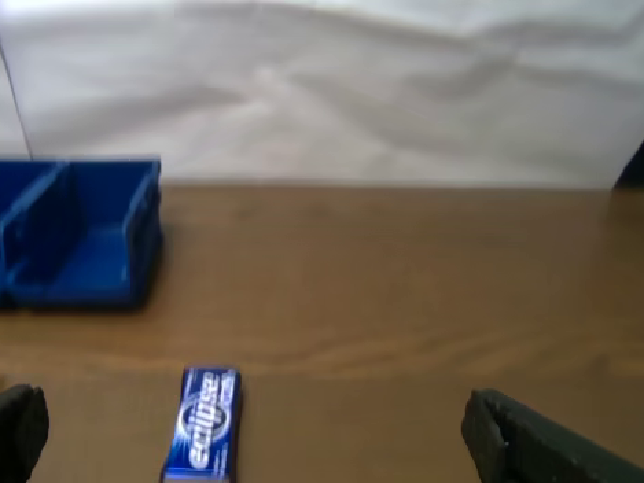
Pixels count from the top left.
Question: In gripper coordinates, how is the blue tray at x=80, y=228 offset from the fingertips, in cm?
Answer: 19.4 cm left; 12.7 cm down; 34.6 cm forward.

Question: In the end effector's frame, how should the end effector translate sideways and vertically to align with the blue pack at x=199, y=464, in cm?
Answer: 3.3 cm left; 13.6 cm down.

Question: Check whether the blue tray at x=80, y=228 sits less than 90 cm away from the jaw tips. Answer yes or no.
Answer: Yes.

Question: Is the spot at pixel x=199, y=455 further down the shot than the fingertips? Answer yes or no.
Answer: Yes.

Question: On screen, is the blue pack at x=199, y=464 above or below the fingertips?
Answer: Below.

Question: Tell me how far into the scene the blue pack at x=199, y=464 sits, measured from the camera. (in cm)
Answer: Around 23.5 cm.

